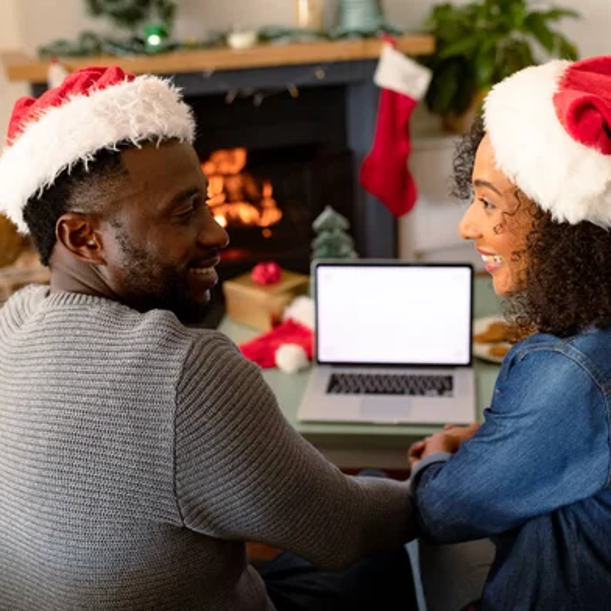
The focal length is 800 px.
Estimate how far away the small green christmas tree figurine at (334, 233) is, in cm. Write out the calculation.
Edges: (329, 205), (329, 260)
Real size ≈ 17.5 cm
Size in the image = 260 - 205 = 55 px
Depth = focal length · real size / size in the image = 800 · 17.5 / 55 = 254.5 cm
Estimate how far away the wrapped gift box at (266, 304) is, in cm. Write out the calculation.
Edges: (222, 289), (307, 289)
Real size ≈ 22.6 cm
Size in the image = 307 - 222 = 85 px
Depth = focal length · real size / size in the image = 800 · 22.6 / 85 = 212.7 cm
